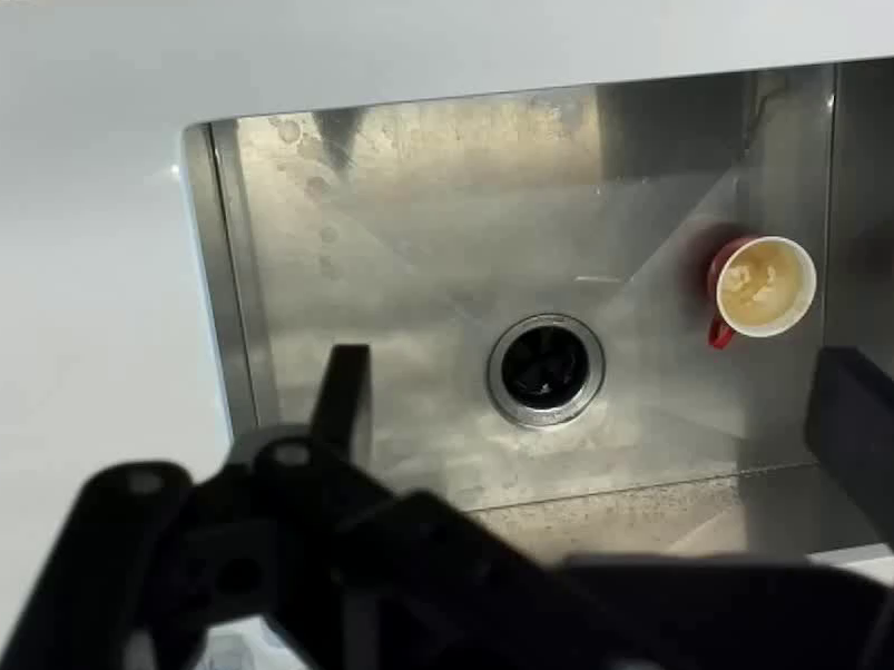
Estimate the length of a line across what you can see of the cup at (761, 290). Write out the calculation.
True size ≈ 8.8 cm
Endpoints: (759, 234), (763, 337)
Apparent size = √((763 - 759)² + (337 - 234)²) = 103 px
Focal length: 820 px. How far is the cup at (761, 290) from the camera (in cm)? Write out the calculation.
Distance from the camera = focal length × true size / apparent size = 820 × 8.8 / 103 = 70.1 cm
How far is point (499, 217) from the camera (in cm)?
67.5
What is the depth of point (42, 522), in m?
0.60
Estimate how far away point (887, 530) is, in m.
0.13
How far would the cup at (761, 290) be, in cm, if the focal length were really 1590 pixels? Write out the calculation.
Distance from the camera = focal length × true size / apparent size = 1590 × 8.8 / 103 = 135.8 cm
